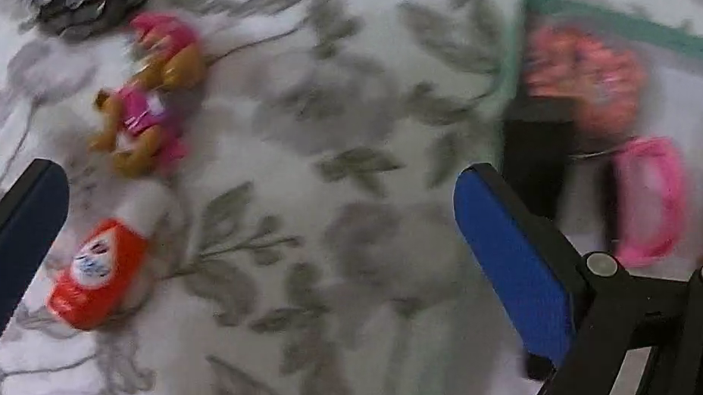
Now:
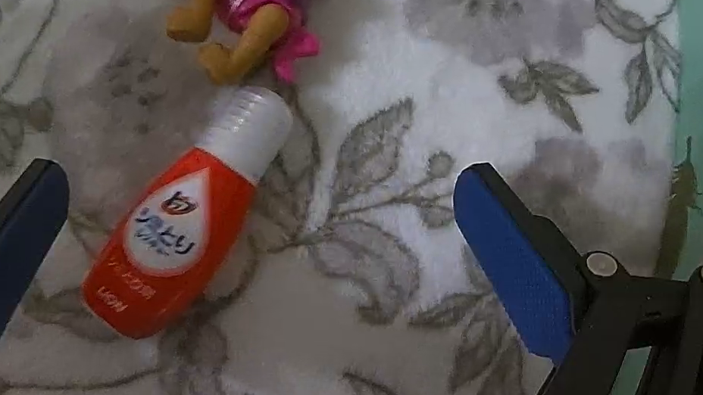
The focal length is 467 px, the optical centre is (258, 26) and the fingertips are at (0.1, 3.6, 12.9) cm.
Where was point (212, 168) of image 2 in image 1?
[118, 227]
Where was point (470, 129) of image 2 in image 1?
[292, 200]
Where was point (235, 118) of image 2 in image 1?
[134, 198]
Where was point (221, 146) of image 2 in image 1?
[125, 215]
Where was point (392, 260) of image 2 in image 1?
[237, 285]
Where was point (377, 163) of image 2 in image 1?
[227, 223]
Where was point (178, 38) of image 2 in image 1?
[100, 149]
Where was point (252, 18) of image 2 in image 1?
[141, 136]
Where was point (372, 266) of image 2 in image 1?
[224, 289]
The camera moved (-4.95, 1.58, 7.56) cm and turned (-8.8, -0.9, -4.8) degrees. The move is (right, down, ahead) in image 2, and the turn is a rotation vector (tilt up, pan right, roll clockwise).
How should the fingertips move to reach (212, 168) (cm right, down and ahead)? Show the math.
Same point in image 1: (118, 227)
Lens distortion: too large to triangulate
Depth ≈ 11.1 cm
Right of the camera = (x - centre x) * depth / focal length = (212 - 258) * 11.1 / 467 = -1.1 cm
Down from the camera = (y - centre y) * depth / focal length = (168 - 26) * 11.1 / 467 = 3.4 cm
From the fingertips = (right, down, depth) - fingertips = (-1.1, 3.4, 11.1) - (0.1, 3.6, 12.9) = (-1.2, -0.2, -1.8) cm
Between the fingers? yes
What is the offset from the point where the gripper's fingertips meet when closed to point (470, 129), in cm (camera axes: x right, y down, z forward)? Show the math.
Same point in image 1: (292, 200)
Lens distortion: too large to triangulate
Depth ≈ 12.5 cm
Right of the camera ≈ 6.2 cm
Down from the camera ≈ 3.0 cm
From the fingertips = (right, down, depth) - fingertips = (6.2, 3.0, 12.5) - (0.1, 3.6, 12.9) = (6.1, -0.6, -0.4) cm
Between the fingers? no
